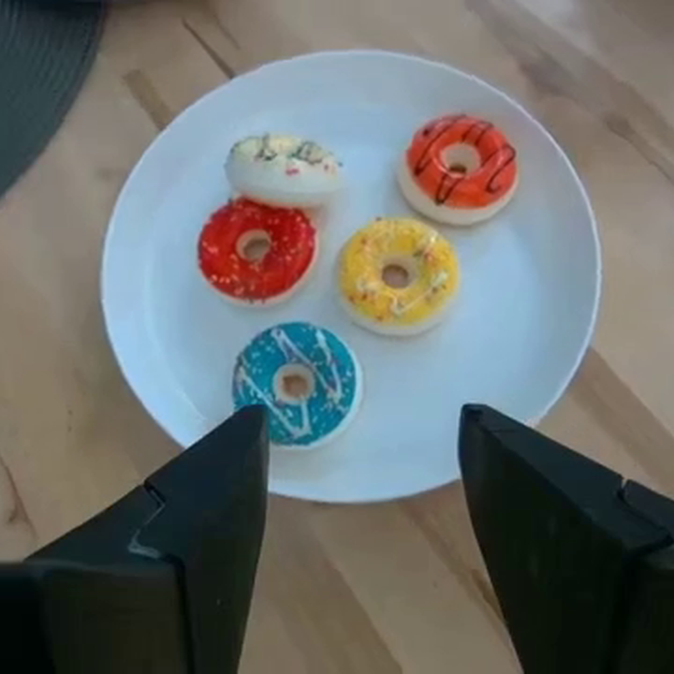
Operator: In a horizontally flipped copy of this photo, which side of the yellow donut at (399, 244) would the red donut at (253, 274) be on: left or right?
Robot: Right
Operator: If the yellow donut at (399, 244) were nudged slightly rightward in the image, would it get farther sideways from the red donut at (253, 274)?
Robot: Yes
